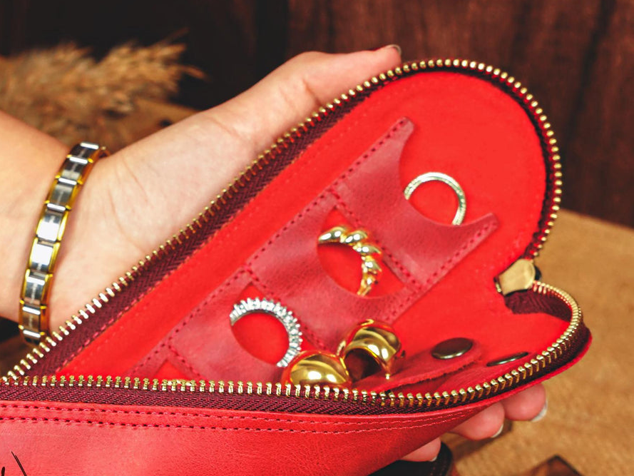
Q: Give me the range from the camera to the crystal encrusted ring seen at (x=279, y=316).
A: 31.8 cm.
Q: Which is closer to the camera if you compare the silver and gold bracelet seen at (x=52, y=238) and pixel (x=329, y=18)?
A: The silver and gold bracelet seen at (x=52, y=238).
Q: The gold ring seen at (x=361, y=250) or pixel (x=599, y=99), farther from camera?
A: Pixel (x=599, y=99).
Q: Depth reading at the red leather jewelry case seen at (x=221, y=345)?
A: 31.4 cm.
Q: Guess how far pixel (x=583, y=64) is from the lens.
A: 40.9 cm.
